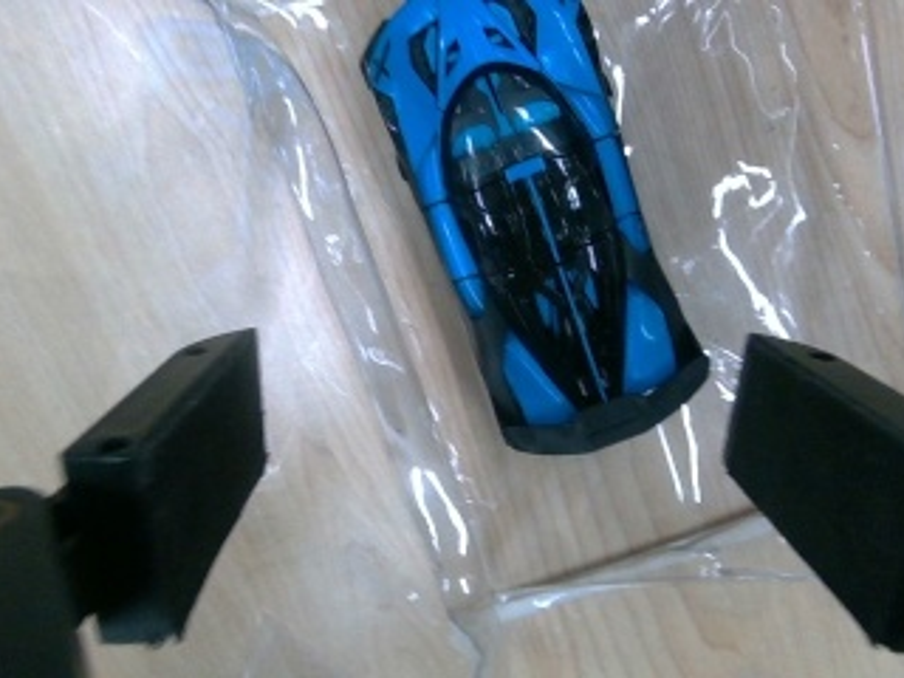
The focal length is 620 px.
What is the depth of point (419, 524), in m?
0.24
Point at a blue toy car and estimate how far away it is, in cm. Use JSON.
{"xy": [481, 66], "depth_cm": 17.9}
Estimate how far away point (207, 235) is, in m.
0.21
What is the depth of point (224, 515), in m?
0.09
